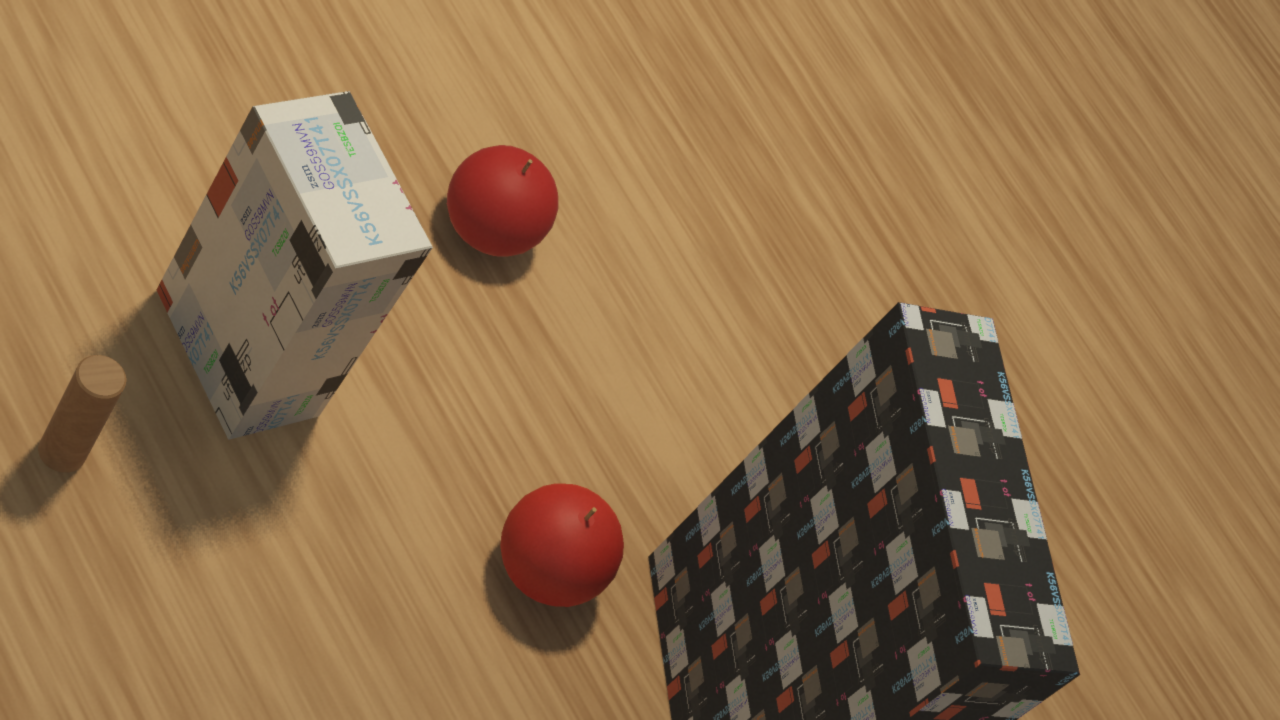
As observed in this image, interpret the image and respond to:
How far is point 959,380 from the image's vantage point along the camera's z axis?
107.3 centimetres

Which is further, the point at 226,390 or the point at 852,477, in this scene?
the point at 226,390

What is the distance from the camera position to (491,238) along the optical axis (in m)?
1.313

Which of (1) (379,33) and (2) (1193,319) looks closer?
(1) (379,33)

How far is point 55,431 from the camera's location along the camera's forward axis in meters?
1.121

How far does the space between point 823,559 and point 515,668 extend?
193mm

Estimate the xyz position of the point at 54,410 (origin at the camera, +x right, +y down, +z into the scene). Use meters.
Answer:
(-0.301, 0.026, 1.162)

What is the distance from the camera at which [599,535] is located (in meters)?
1.200

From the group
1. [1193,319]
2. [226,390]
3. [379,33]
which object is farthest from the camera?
[1193,319]

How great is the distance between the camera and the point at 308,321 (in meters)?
1.115

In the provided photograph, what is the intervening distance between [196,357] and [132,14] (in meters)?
0.239

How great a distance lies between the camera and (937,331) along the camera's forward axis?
108.4 centimetres

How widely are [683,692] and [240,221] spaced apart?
346mm

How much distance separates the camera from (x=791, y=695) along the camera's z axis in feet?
3.682

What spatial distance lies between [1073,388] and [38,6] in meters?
0.709

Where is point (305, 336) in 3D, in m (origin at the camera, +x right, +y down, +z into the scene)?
(-0.167, -0.012, 1.129)

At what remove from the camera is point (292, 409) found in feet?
3.954
